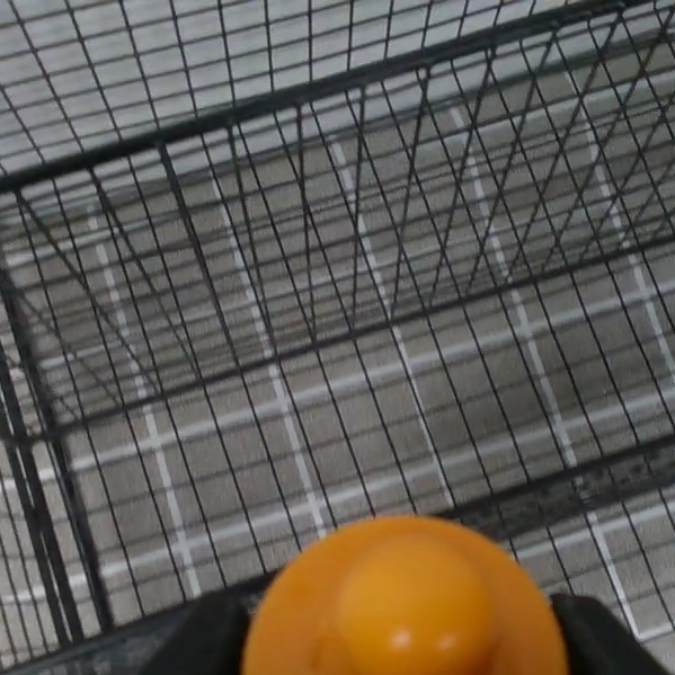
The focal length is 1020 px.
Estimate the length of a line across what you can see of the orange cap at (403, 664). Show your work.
True size ≈ 3.1 cm
Opposite edges: (242, 664), (566, 664)
Size in the image = 566 - 242 = 324 px
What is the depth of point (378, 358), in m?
0.378
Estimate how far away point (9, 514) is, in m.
0.358
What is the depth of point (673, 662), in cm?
35.5
